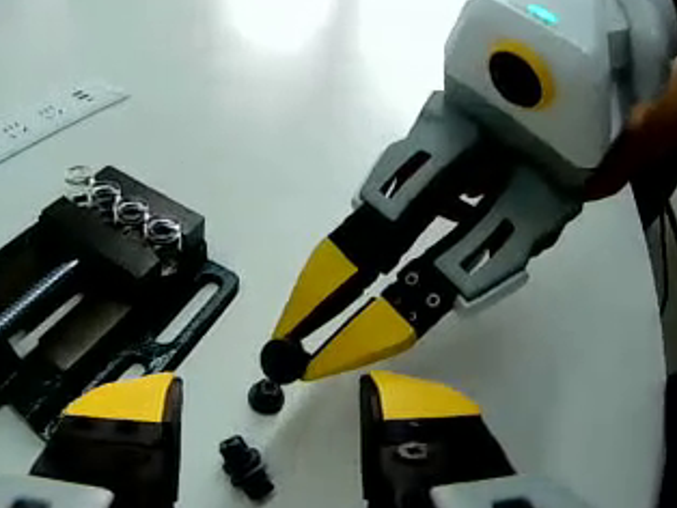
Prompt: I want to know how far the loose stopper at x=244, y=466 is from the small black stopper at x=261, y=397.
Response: 4.2 centimeters

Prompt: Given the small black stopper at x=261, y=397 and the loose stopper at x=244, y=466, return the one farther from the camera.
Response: the small black stopper

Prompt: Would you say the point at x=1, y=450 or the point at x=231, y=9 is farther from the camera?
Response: the point at x=231, y=9

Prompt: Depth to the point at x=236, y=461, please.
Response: 19.5 centimeters

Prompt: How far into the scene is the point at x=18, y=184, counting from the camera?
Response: 28.3 centimeters

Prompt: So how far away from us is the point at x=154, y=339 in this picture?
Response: 23.6 centimeters

